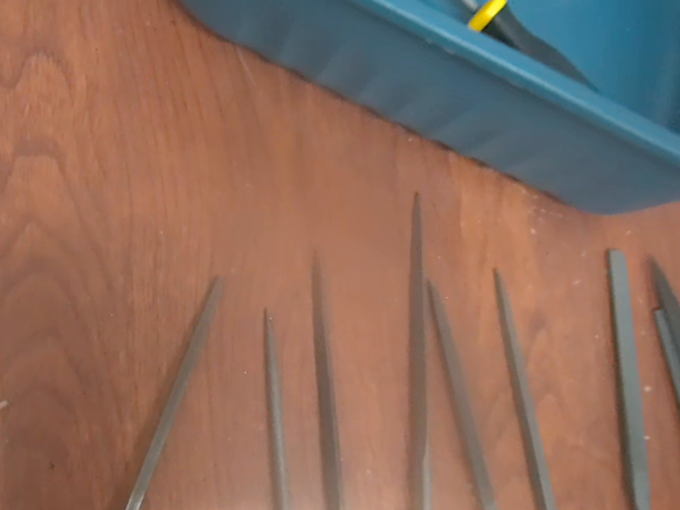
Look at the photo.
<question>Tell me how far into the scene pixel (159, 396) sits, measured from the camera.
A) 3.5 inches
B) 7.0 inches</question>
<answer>B) 7.0 inches</answer>
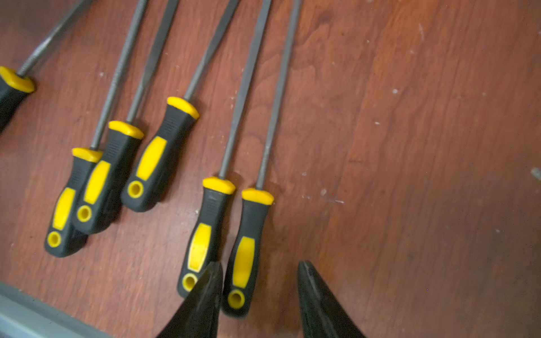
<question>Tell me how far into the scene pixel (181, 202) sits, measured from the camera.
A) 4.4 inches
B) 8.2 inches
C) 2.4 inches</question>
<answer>A) 4.4 inches</answer>
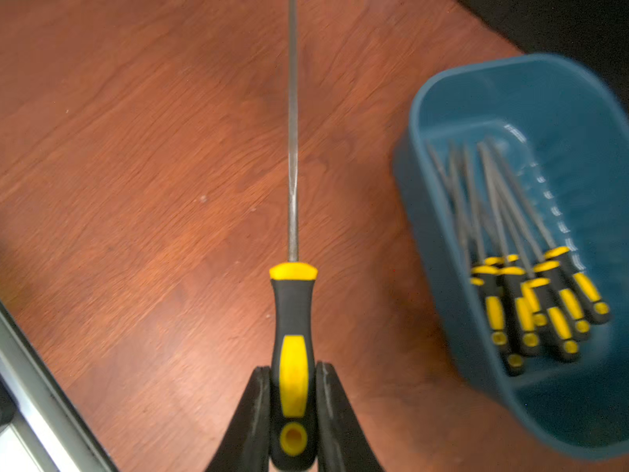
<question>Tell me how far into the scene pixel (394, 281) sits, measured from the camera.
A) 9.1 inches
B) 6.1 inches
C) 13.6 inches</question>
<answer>A) 9.1 inches</answer>
